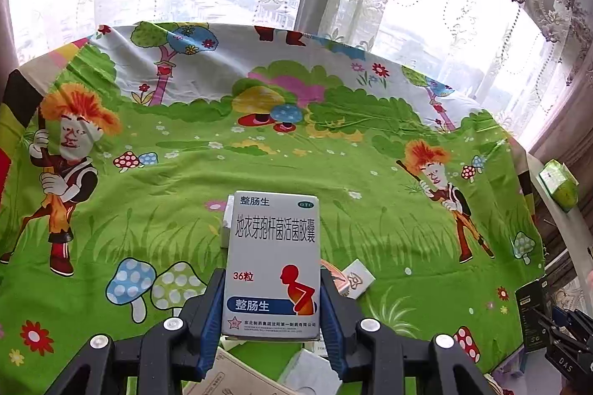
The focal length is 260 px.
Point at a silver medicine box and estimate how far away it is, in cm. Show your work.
Pixel: (272, 253)
Opposite edges: (226, 265), (320, 267)
Apparent size = √((320 - 226)² + (267 - 265)²) = 94 px
Real size ≈ 3.9 cm
Depth = focal length × real size / apparent size = 260 × 3.9 / 94 = 10.8 cm
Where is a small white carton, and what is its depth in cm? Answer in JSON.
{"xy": [359, 274], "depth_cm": 24.6}
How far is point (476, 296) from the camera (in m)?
0.27
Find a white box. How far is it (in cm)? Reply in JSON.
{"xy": [310, 377], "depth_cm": 15.4}
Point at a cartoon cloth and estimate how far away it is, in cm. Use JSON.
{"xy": [191, 178], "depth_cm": 31.0}
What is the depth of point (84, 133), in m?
0.27
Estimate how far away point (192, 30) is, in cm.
39.1
